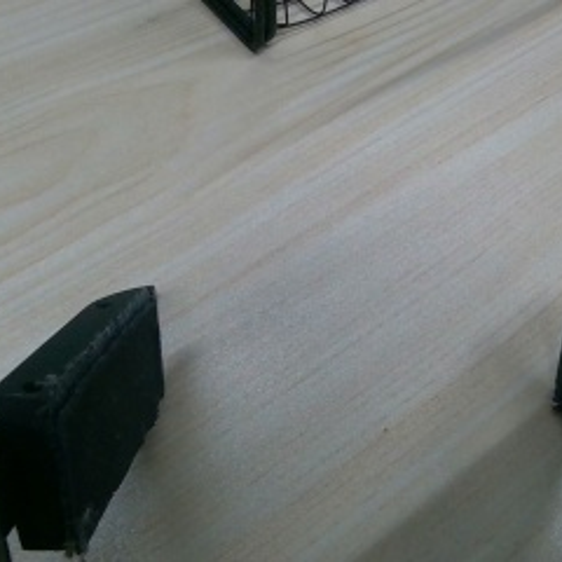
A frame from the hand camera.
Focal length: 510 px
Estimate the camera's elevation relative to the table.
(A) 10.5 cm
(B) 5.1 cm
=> (A) 10.5 cm
